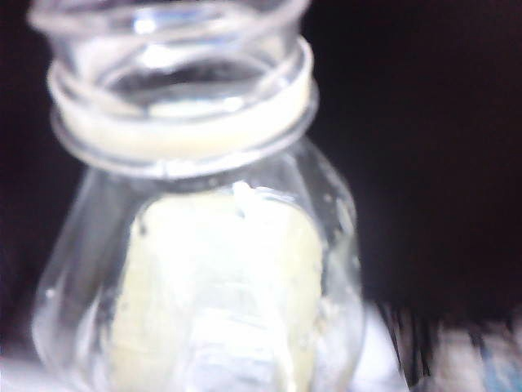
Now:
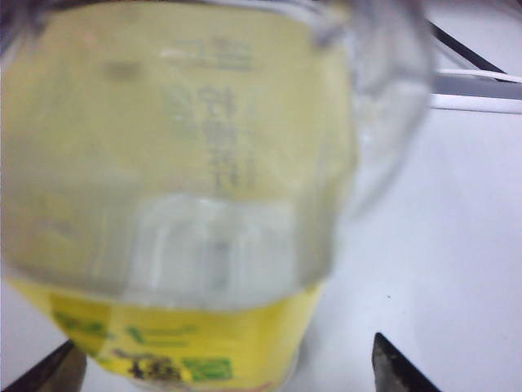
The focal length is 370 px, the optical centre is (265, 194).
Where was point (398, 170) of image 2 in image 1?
out of view
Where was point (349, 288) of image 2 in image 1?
out of view
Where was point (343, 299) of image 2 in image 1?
out of view
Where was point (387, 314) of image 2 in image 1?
out of view
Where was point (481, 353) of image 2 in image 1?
out of view
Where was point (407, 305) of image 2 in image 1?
out of view
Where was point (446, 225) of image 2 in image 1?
out of view
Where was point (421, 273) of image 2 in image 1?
out of view
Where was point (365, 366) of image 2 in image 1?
out of view
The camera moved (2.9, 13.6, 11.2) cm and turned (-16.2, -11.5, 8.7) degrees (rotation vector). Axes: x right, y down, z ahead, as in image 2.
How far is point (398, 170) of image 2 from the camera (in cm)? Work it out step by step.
Match in image 1: out of view, so can't triangulate
Depth: about 19.6 cm
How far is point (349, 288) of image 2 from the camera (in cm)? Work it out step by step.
Match in image 1: out of view, so can't triangulate
Depth: about 15.5 cm
